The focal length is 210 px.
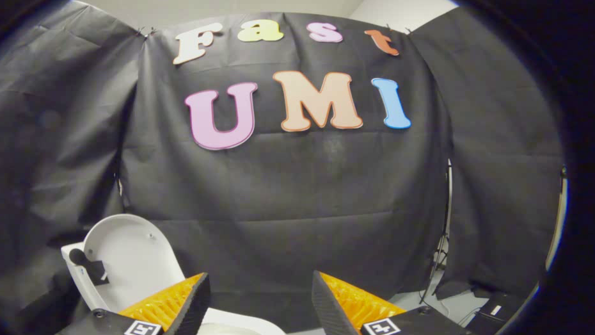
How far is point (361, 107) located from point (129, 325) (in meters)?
0.925

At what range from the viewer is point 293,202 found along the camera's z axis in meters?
0.755

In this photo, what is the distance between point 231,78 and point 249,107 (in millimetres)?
186

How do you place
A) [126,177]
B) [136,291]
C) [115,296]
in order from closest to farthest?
1. [115,296]
2. [136,291]
3. [126,177]

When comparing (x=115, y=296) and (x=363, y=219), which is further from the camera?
(x=363, y=219)

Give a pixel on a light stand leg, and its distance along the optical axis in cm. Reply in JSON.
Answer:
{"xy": [443, 239], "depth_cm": 88.9}

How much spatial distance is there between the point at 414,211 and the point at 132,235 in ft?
3.500

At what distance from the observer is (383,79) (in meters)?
0.847

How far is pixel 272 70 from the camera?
790 millimetres

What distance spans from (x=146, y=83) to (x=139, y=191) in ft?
2.018

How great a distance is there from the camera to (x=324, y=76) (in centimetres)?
81.2

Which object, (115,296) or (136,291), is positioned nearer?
(115,296)

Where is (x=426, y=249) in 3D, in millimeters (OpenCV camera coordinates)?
(670, 426, 831)

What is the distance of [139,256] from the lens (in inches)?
17.36

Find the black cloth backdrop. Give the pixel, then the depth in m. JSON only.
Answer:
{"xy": [298, 202], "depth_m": 0.757}

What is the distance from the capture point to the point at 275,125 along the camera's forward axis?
2.545 feet

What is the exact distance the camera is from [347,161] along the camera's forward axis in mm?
790

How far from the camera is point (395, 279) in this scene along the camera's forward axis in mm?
781

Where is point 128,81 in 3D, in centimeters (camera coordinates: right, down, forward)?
(-78.5, -54.3, 69.5)
